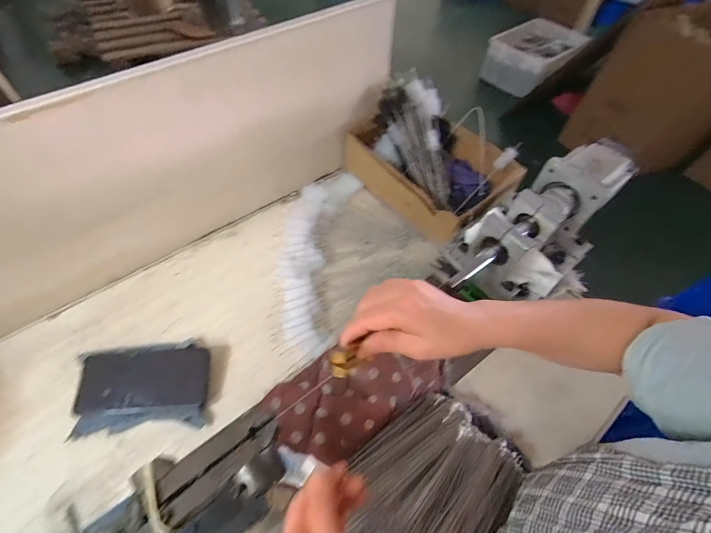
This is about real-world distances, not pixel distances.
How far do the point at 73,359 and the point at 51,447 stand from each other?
10.9cm

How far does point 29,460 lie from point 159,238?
1.047ft

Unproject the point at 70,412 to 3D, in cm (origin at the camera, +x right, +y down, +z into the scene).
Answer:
(-36.1, 18.5, 42.4)

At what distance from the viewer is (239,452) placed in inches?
10.80

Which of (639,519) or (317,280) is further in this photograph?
(317,280)

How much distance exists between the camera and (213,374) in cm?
46.7

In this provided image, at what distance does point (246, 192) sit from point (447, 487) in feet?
1.720

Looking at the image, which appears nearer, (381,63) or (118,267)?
(118,267)

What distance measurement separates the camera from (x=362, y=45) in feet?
1.838

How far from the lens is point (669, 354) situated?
0.272 m

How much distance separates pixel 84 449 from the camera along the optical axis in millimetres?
404

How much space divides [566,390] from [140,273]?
67.6cm

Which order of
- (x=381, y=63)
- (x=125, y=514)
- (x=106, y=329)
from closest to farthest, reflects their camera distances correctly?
1. (x=125, y=514)
2. (x=106, y=329)
3. (x=381, y=63)

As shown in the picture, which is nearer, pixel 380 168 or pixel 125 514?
pixel 125 514

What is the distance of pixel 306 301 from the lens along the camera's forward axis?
510 millimetres

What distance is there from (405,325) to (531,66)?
2.616 m

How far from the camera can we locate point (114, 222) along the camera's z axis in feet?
1.586

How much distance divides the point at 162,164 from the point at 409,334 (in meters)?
0.439

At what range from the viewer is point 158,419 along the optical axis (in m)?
0.428

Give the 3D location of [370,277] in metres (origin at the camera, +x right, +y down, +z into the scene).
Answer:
(0.026, 0.018, 0.560)

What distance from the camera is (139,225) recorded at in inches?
20.00

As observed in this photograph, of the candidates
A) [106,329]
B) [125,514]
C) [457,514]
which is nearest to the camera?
[125,514]

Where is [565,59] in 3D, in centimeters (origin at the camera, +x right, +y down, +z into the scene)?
(127.9, -126.0, 203.7)
